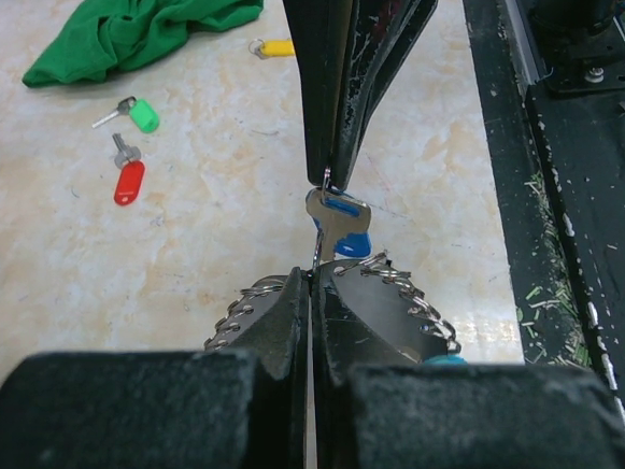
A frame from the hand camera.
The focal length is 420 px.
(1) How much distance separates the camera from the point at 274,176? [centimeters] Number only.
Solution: 35.2
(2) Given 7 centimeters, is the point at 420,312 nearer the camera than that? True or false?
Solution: False
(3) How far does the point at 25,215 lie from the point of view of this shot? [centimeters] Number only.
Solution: 37.3
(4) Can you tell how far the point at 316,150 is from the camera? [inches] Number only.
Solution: 5.1
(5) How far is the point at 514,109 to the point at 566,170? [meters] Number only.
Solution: 0.090
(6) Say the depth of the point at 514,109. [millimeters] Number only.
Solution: 370
